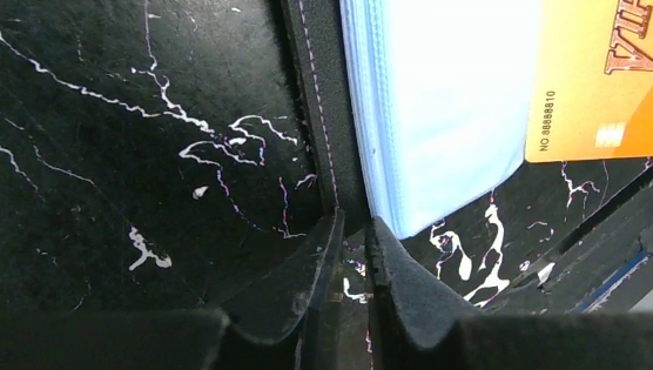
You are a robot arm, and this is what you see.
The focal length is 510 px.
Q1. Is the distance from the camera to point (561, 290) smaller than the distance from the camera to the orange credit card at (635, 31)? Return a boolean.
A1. False

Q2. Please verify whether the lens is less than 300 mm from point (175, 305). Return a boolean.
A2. True

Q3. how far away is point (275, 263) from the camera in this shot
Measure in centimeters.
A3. Somewhere near 15.1 cm.

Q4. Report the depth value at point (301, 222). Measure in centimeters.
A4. It's 14.8 cm away.

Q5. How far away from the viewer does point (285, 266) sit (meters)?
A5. The depth is 0.106 m.

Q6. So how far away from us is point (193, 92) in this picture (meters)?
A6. Depth: 0.112 m.

